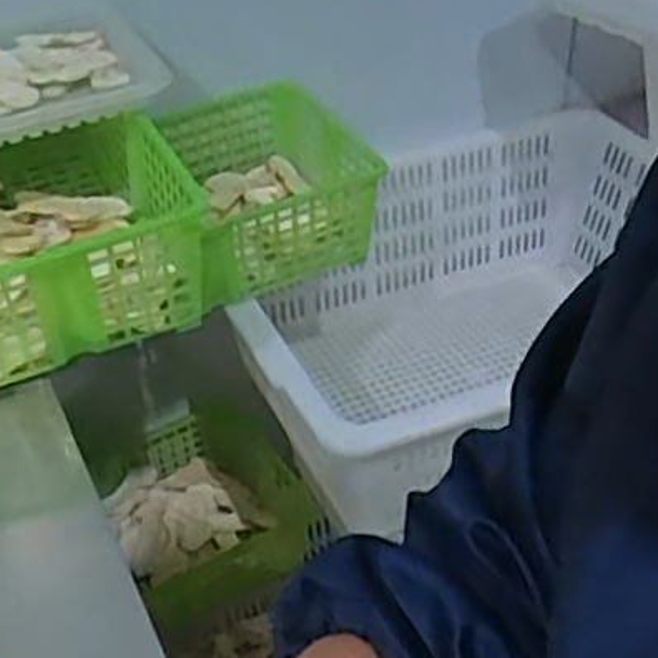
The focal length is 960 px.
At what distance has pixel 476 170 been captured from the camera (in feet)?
3.806

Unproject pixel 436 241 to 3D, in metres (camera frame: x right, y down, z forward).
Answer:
(0.130, -0.106, 1.173)

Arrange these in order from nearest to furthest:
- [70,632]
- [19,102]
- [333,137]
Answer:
[70,632] → [19,102] → [333,137]

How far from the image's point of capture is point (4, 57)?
80.3 cm

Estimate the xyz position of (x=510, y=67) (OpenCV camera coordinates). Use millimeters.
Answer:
(211, -304, 1125)

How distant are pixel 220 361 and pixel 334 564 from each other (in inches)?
31.83

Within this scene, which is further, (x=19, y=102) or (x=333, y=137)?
(x=333, y=137)

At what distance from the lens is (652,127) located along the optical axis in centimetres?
113.1

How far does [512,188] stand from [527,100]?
4.20 inches

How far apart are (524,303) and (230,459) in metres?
0.424

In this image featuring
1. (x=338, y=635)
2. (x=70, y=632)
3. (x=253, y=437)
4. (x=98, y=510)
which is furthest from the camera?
(x=253, y=437)

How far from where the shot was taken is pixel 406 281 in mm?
1179

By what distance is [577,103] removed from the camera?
1.177 meters

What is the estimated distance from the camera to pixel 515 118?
1.155 metres

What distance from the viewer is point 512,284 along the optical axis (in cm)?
123.0

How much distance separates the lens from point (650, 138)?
114.0cm

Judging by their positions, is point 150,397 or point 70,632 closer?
point 70,632

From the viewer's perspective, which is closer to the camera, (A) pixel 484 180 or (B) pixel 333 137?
(B) pixel 333 137

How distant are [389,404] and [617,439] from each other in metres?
0.910

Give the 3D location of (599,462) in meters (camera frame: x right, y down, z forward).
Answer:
(0.073, 0.036, 0.263)

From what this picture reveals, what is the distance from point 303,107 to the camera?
3.195 feet

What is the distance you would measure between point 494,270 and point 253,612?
541mm

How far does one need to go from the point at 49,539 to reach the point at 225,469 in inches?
25.74
